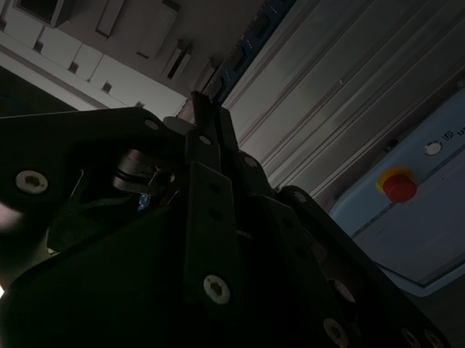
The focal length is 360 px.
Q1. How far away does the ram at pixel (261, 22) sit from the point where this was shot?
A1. 155 mm

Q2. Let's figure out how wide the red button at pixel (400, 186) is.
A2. 36 mm

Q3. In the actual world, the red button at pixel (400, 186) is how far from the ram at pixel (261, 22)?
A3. 289 mm

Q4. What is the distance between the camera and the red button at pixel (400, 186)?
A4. 354 mm

